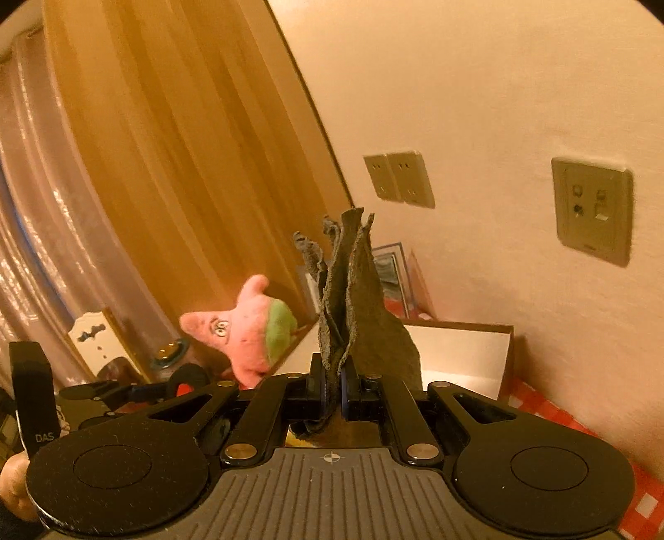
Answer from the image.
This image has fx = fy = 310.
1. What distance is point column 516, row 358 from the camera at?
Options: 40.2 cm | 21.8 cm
40.2 cm
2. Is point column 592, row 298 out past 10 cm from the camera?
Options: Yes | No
Yes
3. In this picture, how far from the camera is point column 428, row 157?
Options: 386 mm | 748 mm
386 mm
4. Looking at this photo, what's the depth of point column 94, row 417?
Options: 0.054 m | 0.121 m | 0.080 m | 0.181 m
0.181 m
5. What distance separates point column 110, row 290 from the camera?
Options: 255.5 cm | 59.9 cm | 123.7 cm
123.7 cm
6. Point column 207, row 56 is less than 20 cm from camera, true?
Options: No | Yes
No
